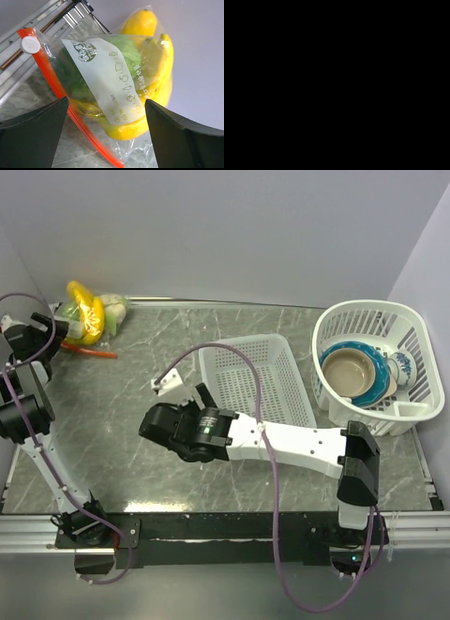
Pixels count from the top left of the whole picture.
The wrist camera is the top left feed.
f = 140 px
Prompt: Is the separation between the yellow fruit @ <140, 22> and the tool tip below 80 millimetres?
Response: nope

